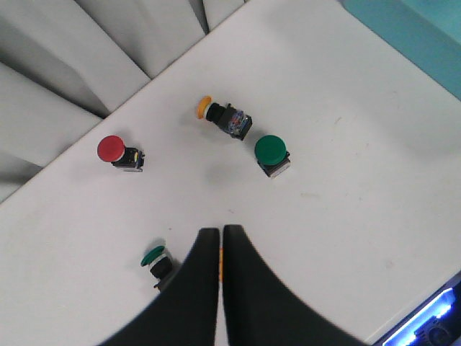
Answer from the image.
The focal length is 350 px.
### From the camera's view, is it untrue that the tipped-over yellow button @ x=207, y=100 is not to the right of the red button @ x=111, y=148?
Yes

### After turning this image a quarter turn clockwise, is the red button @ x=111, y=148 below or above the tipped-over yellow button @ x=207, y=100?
Above

